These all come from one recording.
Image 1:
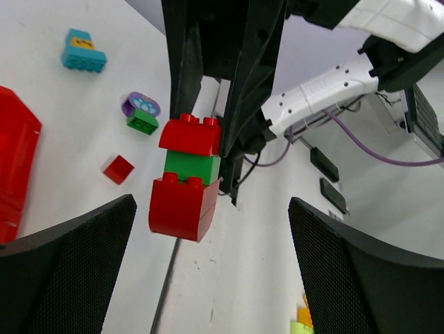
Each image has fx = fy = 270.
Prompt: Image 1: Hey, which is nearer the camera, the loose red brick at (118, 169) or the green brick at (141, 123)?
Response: the loose red brick

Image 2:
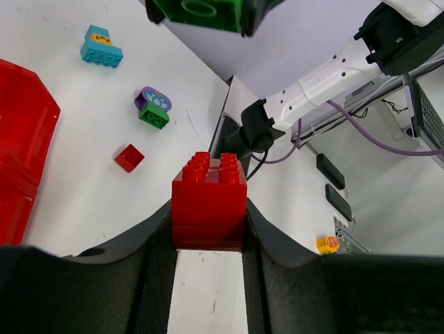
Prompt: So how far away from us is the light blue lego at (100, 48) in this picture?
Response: about 46.6 centimetres

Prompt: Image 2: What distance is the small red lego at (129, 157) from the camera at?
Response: about 42.9 centimetres

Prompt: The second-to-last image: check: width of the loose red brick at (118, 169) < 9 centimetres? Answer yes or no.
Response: yes

